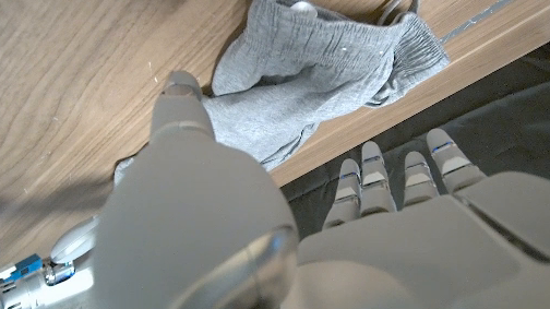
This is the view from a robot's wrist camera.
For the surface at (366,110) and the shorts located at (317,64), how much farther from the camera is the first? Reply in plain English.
From the camera, the surface at (366,110) is more distant than the shorts located at (317,64) by 22.4 centimetres.
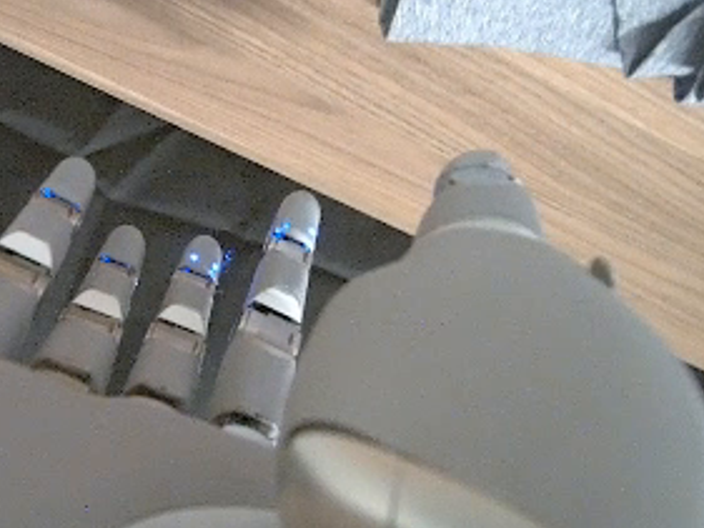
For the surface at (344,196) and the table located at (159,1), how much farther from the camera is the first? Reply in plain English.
From the camera, the surface at (344,196) is more distant than the table located at (159,1) by 12.5 centimetres.
